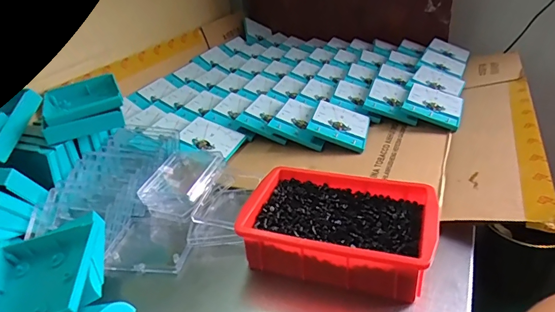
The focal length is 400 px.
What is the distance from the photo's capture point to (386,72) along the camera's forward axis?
85.7 centimetres

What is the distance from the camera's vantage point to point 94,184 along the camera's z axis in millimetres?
573

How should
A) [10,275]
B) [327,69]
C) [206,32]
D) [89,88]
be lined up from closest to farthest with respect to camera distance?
[10,275]
[89,88]
[327,69]
[206,32]

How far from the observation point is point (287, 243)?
0.411 m

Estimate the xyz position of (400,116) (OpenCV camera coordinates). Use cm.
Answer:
(21.4, -6.9, 70.4)

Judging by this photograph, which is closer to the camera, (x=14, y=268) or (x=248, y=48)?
(x=14, y=268)

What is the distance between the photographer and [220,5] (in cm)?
112.7

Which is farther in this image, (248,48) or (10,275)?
(248,48)

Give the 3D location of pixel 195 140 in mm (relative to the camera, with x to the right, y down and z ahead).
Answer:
(-131, -25, 648)

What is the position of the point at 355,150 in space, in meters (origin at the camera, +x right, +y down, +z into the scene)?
(0.123, -0.009, 0.635)

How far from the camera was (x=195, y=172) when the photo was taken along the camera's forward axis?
622mm

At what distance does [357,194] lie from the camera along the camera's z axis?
492 millimetres

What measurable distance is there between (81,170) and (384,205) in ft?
1.357

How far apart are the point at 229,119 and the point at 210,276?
327 millimetres

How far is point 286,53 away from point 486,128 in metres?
0.523

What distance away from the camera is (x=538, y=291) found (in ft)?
4.782

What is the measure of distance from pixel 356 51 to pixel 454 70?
0.773 ft

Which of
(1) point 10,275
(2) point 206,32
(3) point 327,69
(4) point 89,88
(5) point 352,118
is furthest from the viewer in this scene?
(2) point 206,32

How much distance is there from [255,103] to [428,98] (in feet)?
1.012

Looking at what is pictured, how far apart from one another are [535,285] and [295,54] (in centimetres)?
123.7

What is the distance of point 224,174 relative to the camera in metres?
0.566

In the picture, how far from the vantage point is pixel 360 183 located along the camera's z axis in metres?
0.492
